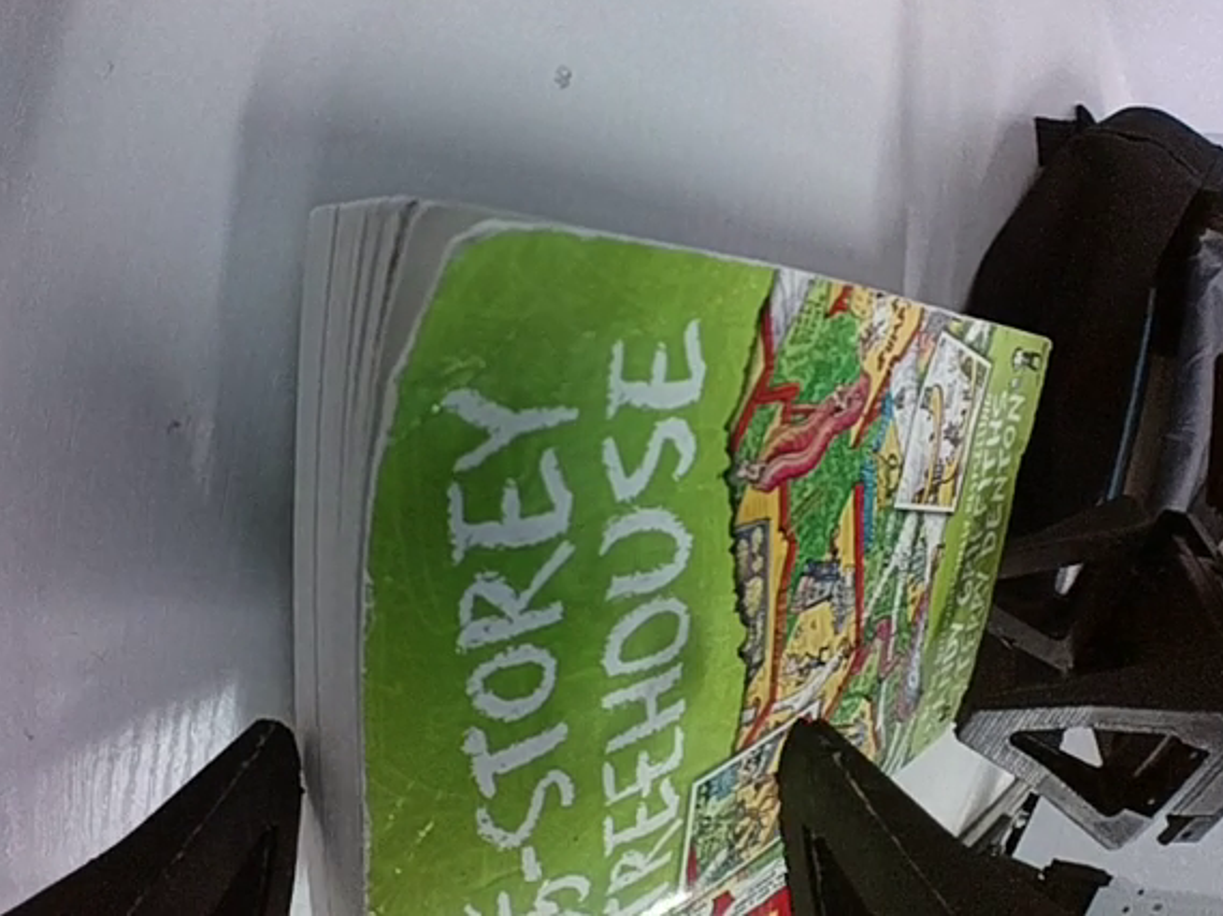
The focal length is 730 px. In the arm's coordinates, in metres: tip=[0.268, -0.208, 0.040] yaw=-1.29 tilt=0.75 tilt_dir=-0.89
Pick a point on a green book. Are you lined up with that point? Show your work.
Green book: at (590, 596)
Spot straight below the gripper: (551, 757)
Error right in the picture ≈ 0.005 m
Error up in the picture ≈ 0.025 m
Picture right, in the arm's axes = (cos(yaw), sin(yaw)) = (cos(-1.29), sin(-1.29)) = (0.277, -0.961)
Picture up, in the arm's axes = (-sin(yaw), cos(yaw)) = (0.961, 0.277)
Move = error right * picture right + error up * picture up = 0.005 * (0.277, -0.961) + 0.025 * (0.961, 0.277) = (0.025, 0.002) m
Target = tip + move = (0.268, -0.208) + (0.025, 0.002) = (0.293, -0.206) m
Distance to move = sqrt(0.025^2 + 0.002^2) = 0.025 m
Lined up (within 0.02 m)? 0.025 >= 0.02, so no
